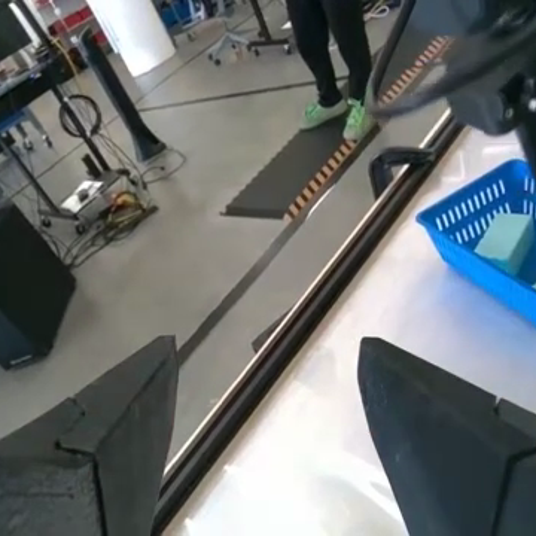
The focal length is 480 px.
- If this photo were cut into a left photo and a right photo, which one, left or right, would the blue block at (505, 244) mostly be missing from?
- left
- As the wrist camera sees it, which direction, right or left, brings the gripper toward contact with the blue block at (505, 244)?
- right
